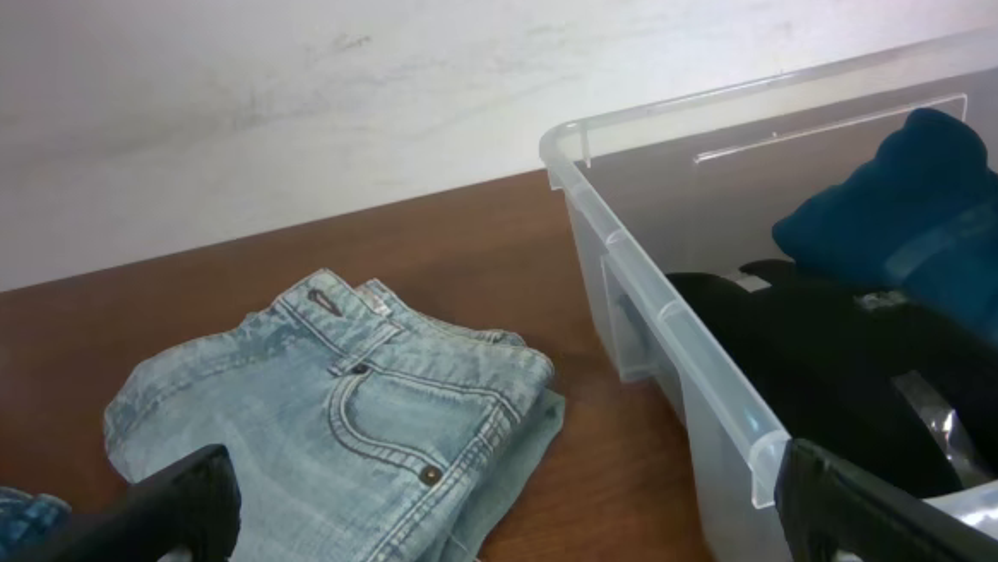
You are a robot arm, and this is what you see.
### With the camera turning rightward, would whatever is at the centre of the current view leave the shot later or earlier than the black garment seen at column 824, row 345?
earlier

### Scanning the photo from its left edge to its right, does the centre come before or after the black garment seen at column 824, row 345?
before

